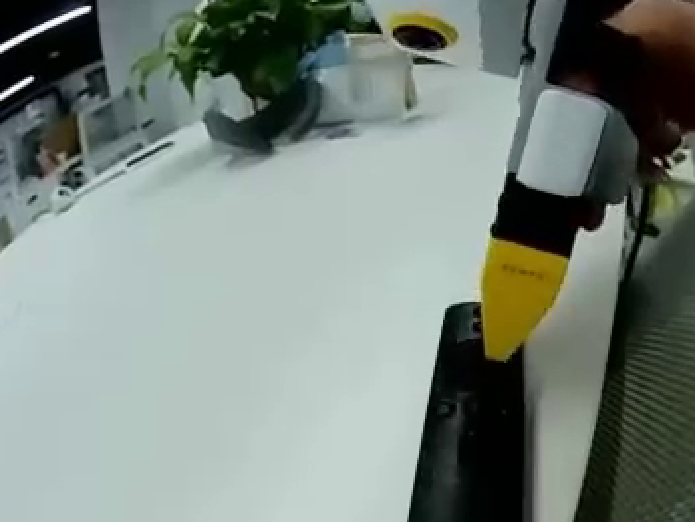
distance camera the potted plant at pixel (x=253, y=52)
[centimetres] 58 centimeters.
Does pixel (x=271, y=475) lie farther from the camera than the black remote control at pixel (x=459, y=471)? Yes.
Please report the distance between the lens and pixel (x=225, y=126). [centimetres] 53 centimeters.
